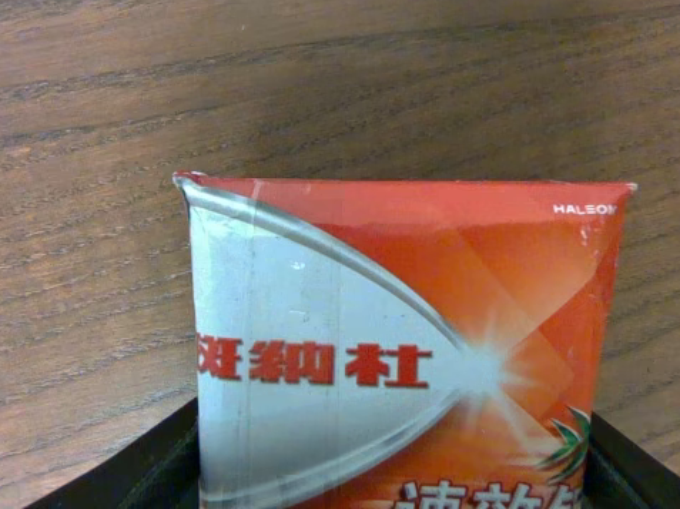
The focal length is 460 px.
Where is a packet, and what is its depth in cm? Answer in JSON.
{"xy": [401, 297], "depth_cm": 6.3}
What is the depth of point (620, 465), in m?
0.063
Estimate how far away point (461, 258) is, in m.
0.063
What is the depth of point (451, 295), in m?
0.063
